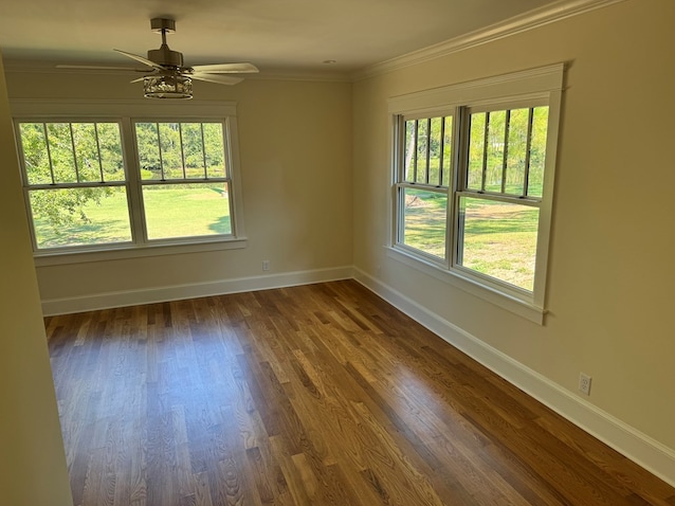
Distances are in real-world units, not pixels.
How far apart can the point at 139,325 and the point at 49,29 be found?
2.66 m

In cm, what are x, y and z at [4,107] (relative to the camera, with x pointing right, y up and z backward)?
(-98, 43, -130)

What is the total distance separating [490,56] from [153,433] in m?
3.38

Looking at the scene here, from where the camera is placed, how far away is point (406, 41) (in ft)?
11.4

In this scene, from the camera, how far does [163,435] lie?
2.71 meters

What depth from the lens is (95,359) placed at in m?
3.71

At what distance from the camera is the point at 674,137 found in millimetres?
2086

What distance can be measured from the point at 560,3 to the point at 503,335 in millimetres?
2181

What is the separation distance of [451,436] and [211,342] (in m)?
2.29

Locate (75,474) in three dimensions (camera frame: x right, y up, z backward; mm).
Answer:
(-1409, -1193, -2379)

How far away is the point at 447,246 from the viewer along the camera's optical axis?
12.7ft

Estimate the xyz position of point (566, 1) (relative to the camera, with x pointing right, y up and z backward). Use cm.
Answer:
(128, 140, -247)

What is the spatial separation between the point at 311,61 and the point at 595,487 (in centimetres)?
406

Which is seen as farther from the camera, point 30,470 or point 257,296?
point 257,296

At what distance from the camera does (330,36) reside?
3266 millimetres

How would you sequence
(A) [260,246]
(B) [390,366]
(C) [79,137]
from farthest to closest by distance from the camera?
1. (A) [260,246]
2. (C) [79,137]
3. (B) [390,366]

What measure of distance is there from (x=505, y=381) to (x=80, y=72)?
15.6 ft

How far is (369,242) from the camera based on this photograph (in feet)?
17.6

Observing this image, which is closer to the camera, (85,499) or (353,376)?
(85,499)

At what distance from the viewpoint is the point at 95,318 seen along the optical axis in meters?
4.62

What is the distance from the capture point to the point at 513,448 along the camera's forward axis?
2539mm

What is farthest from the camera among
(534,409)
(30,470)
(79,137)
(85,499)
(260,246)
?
(260,246)

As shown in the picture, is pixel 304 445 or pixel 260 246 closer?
pixel 304 445
